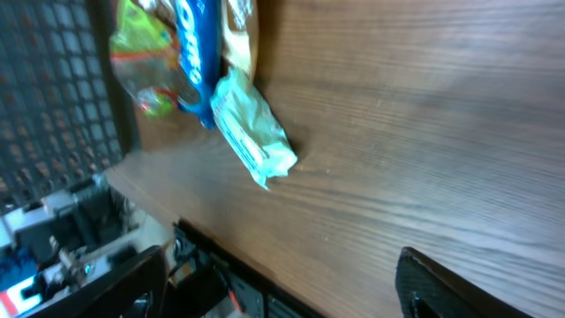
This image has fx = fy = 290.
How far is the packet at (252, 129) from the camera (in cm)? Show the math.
Real size ≈ 12.2 cm
Edges: (219, 82), (284, 176)
Apparent size = √((284 − 219)² + (176 − 82)²) = 114 px
Depth = focal length × real size / apparent size = 290 × 12.2 / 114 = 31.0 cm
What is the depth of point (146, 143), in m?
0.558
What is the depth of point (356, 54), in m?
0.232
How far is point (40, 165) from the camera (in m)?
0.442
